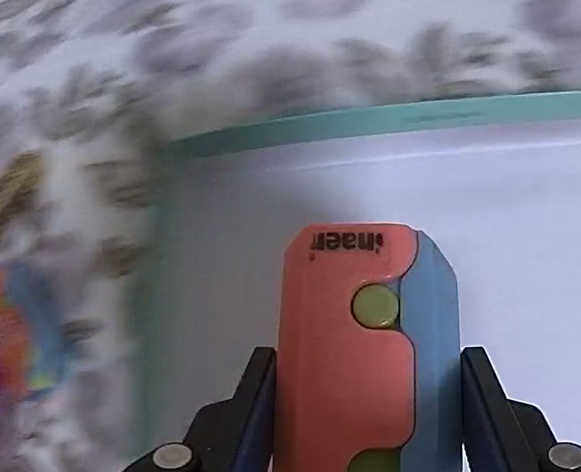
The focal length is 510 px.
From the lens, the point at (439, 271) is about 11.4 cm away.
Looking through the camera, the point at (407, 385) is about 10.3 cm away.
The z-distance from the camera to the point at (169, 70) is 27.1 cm.
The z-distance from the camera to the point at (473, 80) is 21.1 cm.
